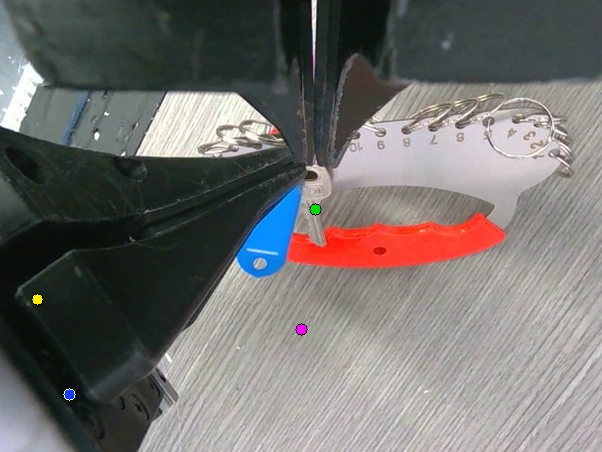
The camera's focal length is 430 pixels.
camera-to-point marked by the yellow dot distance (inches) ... 3
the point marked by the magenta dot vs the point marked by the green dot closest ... point marked by the green dot
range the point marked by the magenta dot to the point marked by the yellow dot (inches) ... 7
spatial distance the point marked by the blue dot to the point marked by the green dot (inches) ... 5
